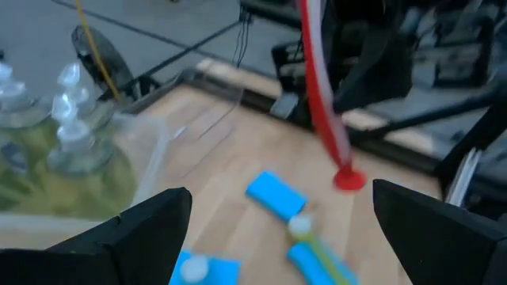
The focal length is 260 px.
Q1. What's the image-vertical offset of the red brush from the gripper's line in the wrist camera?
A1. up by 0.8 cm

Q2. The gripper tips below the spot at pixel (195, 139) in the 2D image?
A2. yes

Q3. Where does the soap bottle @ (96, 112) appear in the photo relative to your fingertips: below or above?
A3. above

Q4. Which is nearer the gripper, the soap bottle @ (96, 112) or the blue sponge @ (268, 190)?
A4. the soap bottle

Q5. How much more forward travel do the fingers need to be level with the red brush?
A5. 7.6 cm

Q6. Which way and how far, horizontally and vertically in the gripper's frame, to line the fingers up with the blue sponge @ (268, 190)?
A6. right by 1.3 cm; down by 19.6 cm

